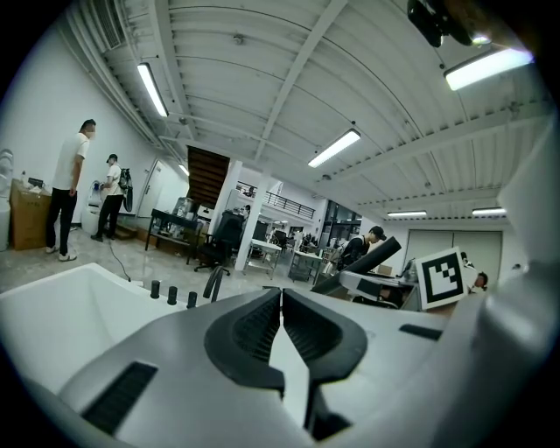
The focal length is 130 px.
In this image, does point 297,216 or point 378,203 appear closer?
point 378,203

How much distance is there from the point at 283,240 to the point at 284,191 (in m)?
2.276

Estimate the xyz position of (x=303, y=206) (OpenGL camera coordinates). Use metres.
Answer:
(1.099, 0.799, -5.924)

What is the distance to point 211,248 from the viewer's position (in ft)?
8.091

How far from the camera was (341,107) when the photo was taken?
1.349 meters

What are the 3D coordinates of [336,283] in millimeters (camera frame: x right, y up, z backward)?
(110, -114, -229)

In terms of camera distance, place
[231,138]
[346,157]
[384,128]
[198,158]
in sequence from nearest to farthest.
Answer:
[384,128]
[346,157]
[231,138]
[198,158]

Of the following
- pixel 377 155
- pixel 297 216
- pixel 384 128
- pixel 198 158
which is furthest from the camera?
pixel 297 216

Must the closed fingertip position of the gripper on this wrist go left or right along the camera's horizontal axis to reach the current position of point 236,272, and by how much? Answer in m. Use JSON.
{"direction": "left", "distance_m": 0.966}

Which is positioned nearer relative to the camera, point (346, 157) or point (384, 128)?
point (384, 128)

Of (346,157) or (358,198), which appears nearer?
(346,157)

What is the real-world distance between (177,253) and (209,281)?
3.072 meters

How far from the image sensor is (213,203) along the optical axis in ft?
15.113

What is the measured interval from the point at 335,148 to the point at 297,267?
2854 millimetres

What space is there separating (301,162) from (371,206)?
282.0 centimetres

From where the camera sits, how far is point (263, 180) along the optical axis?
10.660 ft

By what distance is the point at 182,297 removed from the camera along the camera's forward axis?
1312 mm

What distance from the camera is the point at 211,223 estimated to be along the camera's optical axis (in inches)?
121.16

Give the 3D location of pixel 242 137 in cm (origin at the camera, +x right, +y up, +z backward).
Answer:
(-81.4, 193.5, -262.2)

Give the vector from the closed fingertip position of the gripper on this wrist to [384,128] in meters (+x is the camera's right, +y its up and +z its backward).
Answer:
(1.518, 1.437, -1.250)

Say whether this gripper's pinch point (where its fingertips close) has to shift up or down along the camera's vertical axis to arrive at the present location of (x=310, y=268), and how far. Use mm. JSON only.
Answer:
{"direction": "down", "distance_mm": 1227}

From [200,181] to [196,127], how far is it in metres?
1.936

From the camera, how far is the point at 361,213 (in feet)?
14.719

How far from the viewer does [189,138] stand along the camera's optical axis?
103.58 inches

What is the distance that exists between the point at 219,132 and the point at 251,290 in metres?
3.439

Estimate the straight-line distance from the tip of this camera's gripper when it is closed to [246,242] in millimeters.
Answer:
3092

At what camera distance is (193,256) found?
2.735 metres
